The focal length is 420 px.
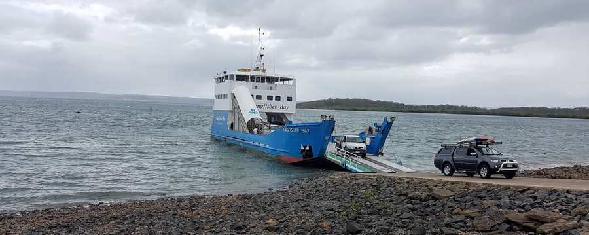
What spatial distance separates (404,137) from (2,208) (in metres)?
46.5

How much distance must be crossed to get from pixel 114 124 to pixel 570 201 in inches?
2388

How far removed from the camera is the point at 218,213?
12508 millimetres

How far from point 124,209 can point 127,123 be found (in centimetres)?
5428

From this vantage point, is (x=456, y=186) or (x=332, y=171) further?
(x=332, y=171)

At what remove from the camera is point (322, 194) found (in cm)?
1527

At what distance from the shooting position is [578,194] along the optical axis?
396 inches

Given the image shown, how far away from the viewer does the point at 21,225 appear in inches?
459

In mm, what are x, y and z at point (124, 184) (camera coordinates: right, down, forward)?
(-7888, 3101, 19438)

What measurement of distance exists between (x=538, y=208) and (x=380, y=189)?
555cm

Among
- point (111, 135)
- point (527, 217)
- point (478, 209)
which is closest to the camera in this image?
point (527, 217)

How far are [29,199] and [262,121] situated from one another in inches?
751

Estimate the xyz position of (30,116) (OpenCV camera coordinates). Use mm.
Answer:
(-44449, -110, 70438)

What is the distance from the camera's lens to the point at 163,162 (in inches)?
1062

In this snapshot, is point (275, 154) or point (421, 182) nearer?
point (421, 182)

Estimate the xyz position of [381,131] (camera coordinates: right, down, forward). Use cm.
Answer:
(534, 89, 2577)

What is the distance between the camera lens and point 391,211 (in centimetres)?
1086

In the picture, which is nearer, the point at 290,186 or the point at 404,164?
the point at 290,186

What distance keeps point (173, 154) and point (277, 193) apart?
16.7 metres

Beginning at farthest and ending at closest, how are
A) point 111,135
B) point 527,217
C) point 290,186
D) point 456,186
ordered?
point 111,135 > point 290,186 > point 456,186 > point 527,217

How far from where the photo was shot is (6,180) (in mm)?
19422

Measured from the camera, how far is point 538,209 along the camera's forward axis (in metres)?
8.96

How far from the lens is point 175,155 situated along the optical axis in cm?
3039
